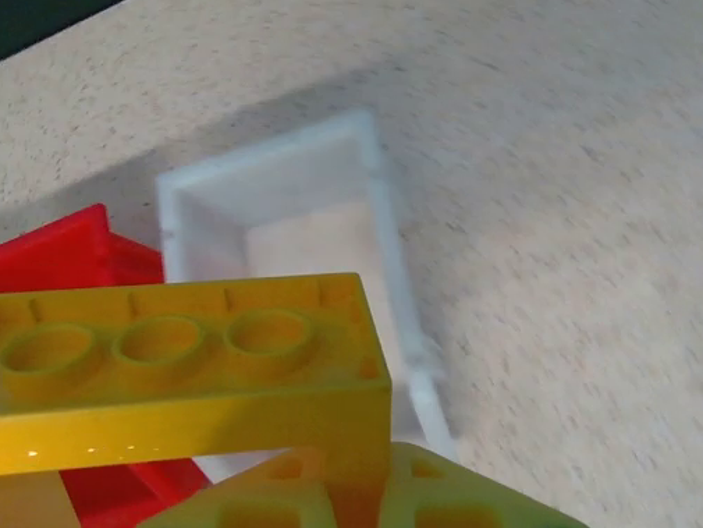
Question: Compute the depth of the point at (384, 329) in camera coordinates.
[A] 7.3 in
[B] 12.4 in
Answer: B

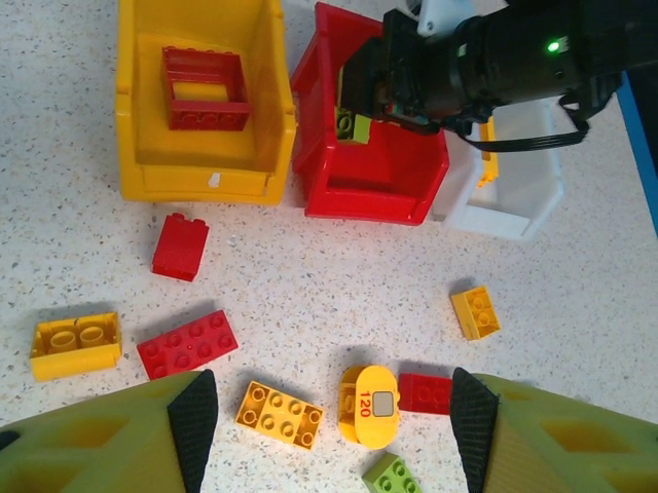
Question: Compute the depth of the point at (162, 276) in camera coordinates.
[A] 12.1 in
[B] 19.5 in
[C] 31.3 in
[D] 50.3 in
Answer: A

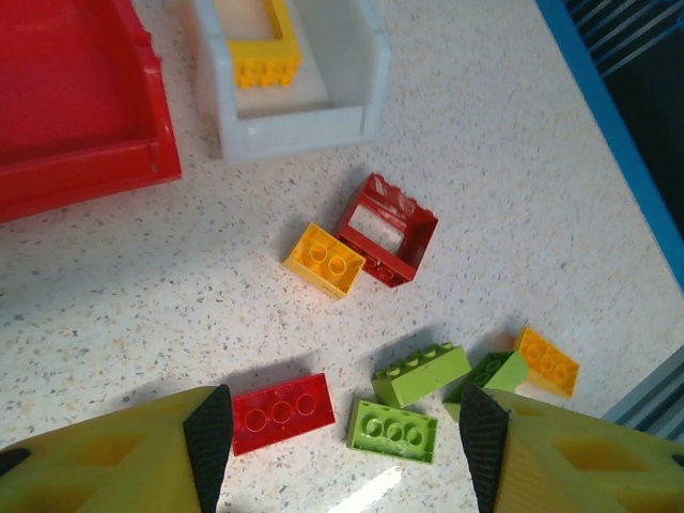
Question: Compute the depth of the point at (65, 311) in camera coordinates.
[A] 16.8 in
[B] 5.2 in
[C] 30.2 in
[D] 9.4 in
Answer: D

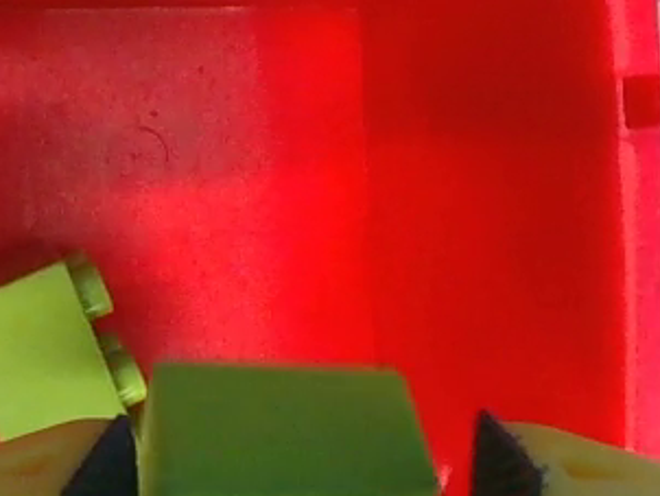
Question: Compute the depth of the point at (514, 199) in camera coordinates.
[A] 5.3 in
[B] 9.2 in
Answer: A

